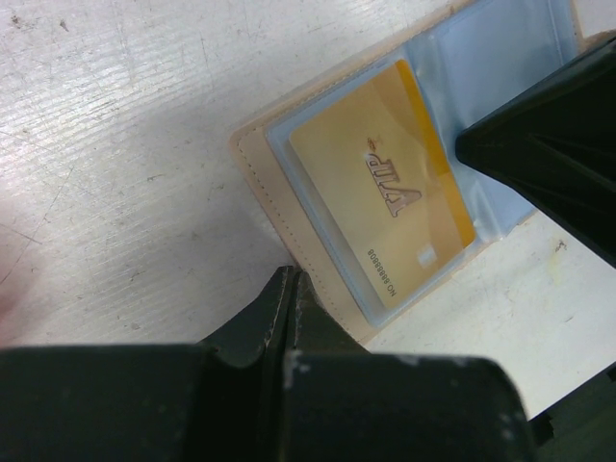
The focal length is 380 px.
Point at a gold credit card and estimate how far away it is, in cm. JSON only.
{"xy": [371, 154], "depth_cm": 14.5}
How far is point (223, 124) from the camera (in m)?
0.130
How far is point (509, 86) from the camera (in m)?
0.159
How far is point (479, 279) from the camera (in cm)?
18.8
